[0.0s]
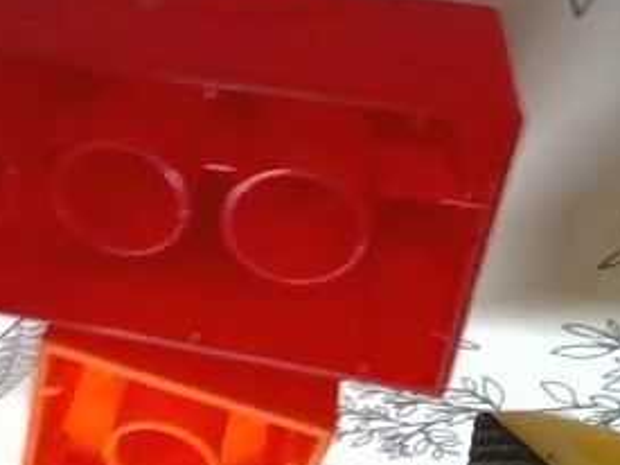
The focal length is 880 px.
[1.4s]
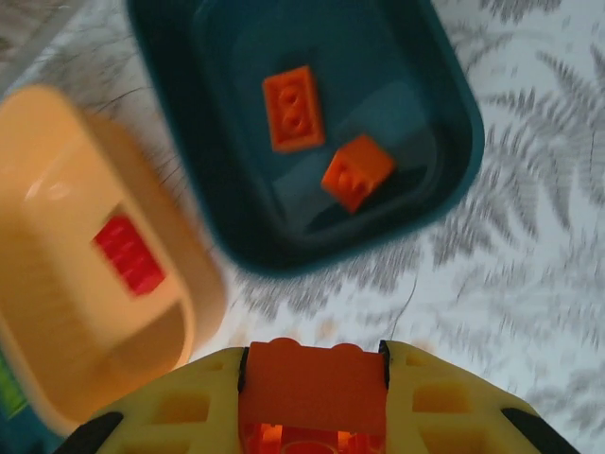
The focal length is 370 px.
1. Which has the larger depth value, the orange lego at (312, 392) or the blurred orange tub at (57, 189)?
The blurred orange tub is deeper.
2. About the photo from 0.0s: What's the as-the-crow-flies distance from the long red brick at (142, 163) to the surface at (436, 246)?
They're about 2.7 cm apart.
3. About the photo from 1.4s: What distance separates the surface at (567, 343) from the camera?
Estimated at 22.6 cm.
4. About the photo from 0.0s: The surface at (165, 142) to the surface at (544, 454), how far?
About 4.4 cm apart.
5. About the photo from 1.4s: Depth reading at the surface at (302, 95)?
Depth: 24.7 cm.
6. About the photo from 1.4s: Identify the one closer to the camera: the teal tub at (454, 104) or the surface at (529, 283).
Going with the teal tub at (454, 104).
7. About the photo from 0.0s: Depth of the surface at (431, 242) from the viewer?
Around 8.0 cm.
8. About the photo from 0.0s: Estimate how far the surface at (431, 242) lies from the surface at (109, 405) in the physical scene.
approx 4.7 cm
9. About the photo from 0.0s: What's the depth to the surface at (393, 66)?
7.3 cm or so.
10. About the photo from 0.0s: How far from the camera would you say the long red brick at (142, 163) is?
It's 7.7 cm away.
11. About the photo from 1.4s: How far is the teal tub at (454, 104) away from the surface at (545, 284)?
I get 12.8 cm.
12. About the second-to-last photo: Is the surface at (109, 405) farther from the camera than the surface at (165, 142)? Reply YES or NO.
YES
